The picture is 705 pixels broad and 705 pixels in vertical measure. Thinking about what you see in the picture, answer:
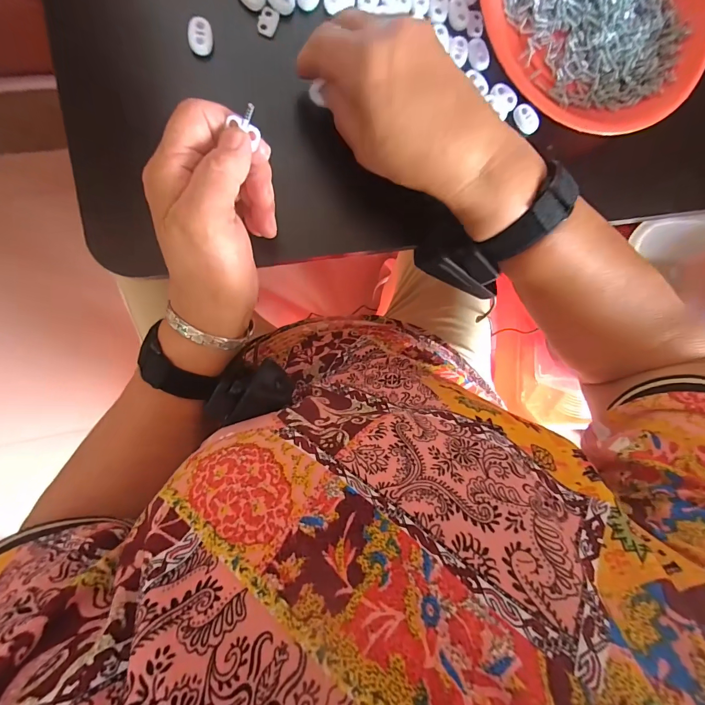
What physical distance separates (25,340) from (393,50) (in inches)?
51.47

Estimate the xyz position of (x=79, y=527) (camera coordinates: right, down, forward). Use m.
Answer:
(-0.161, 0.103, 0.212)

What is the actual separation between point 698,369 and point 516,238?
0.476 ft

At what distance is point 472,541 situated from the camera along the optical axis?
0.535 ft

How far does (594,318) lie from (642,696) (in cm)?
20.0

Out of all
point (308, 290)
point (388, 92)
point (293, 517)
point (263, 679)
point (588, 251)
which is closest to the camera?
point (263, 679)

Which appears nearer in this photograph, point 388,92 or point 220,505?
point 220,505

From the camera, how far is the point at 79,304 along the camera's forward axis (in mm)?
1120

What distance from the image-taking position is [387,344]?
34.0 centimetres

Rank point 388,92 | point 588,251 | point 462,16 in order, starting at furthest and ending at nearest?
point 462,16
point 588,251
point 388,92

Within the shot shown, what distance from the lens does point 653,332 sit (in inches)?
9.23

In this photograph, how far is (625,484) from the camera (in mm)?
212

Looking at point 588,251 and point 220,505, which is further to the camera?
point 588,251

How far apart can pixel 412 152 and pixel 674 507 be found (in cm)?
23.3

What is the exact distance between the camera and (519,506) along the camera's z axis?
17.0cm

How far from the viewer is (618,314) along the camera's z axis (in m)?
0.238

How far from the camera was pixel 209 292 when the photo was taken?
0.196 meters

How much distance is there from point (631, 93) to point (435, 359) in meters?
0.265

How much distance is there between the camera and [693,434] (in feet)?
0.646

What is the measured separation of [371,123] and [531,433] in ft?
0.670

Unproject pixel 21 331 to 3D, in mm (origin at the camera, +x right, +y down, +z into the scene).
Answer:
(-949, -59, 1033)

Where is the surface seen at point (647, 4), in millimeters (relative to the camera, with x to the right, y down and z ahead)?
(237, -280, 290)
